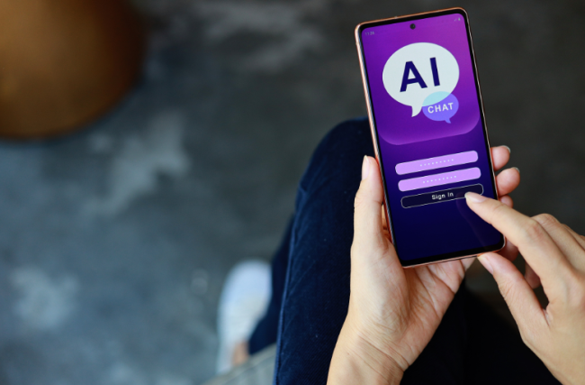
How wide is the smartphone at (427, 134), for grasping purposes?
Measured across, the smartphone at (427, 134) comes to 2.8 in.
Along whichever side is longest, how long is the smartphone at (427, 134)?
Taking its longest dimension, the smartphone at (427, 134) measures about 6.1 in.
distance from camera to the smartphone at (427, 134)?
The smartphone at (427, 134) lies at roughly 12.7 in from the camera.
